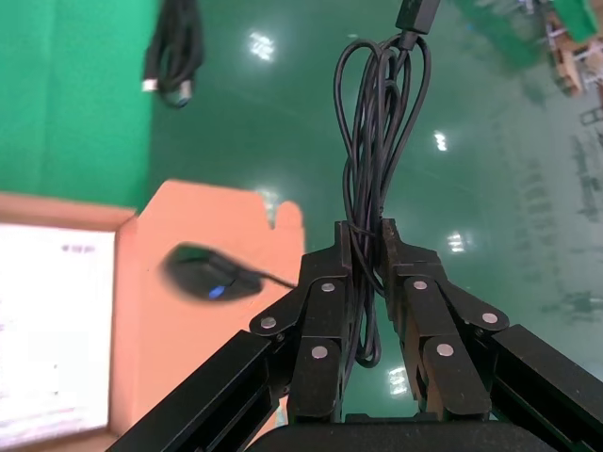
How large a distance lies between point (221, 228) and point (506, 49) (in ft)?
6.434

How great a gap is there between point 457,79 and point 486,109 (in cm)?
22.0

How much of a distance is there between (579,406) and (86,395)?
0.490m

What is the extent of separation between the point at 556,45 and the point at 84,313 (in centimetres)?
311.7

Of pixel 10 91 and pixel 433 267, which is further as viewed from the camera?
pixel 10 91

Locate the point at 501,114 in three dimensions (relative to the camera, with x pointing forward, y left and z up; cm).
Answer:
(167.0, -85.0, 47.5)

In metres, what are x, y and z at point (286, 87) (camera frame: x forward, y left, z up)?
(0.772, 0.025, 0.258)

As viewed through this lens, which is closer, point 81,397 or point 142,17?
point 81,397

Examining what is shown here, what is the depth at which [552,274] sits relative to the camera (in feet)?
5.399

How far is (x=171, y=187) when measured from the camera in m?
0.493

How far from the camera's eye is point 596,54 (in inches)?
122.08

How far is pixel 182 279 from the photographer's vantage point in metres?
0.480

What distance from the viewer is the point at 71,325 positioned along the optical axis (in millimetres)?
455

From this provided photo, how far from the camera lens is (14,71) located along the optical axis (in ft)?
1.580

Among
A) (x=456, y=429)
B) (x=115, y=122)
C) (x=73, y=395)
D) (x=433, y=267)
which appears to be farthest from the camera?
(x=115, y=122)

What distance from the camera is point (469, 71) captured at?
1.528 meters

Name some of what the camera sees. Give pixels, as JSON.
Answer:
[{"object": "cord", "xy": [374, 132]}]

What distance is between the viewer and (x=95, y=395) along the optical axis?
45.4 centimetres
